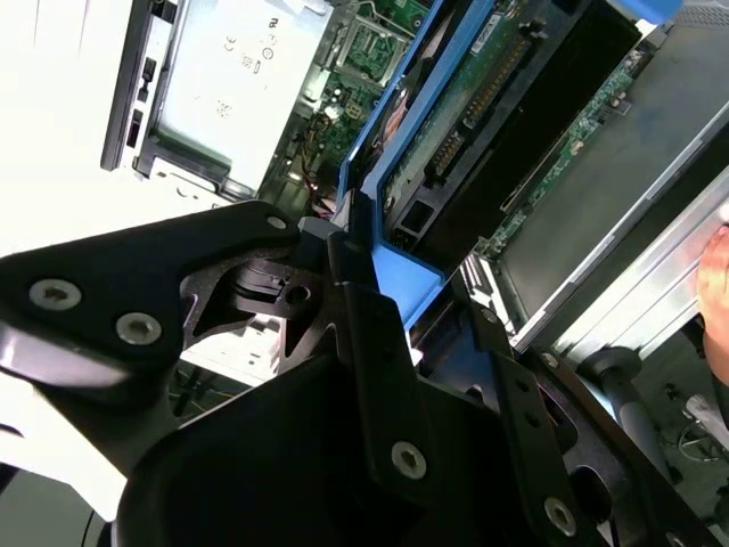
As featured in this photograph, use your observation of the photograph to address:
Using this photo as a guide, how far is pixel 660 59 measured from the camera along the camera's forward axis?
0.382 metres

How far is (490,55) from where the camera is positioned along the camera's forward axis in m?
0.113

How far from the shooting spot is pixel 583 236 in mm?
375

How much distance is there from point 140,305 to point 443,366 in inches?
3.21

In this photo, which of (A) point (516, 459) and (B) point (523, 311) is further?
(B) point (523, 311)

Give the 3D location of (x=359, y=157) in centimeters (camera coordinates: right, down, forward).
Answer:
(-0.2, -5.4, 21.6)

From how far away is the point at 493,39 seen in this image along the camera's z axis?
0.378 feet

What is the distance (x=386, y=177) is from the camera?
158mm

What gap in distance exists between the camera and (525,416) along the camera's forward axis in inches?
3.54

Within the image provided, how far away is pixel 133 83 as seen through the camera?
273 mm

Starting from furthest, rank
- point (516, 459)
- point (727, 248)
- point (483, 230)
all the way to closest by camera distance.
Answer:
point (727, 248) > point (483, 230) > point (516, 459)

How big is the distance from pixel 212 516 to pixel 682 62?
1.480 feet

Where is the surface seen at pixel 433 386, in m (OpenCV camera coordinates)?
(0.014, 0.023, 0.091)

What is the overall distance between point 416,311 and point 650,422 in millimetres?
554

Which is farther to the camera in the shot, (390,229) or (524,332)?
(524,332)

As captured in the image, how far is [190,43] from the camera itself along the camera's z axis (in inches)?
10.58

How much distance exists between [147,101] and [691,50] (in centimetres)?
40.6

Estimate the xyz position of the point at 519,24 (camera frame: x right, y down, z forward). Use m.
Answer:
(0.037, -0.058, 0.106)

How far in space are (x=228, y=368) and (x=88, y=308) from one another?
1.983 ft

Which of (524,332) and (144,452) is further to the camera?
(524,332)

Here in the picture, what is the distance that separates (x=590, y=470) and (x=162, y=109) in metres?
0.302

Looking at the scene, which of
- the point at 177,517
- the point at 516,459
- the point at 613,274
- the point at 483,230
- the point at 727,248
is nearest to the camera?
the point at 177,517

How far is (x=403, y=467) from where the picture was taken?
65 mm
